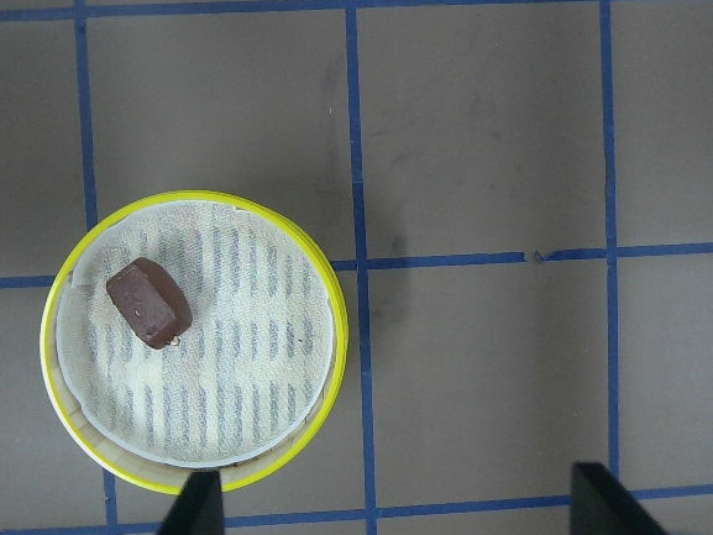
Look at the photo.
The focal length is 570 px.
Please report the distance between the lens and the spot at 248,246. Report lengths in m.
0.445m
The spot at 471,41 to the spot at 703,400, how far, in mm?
412mm
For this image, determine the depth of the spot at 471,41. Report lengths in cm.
52.5cm
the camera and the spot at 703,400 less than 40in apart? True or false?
true
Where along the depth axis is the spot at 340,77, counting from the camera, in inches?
20.5in
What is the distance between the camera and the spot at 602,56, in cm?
53.1cm
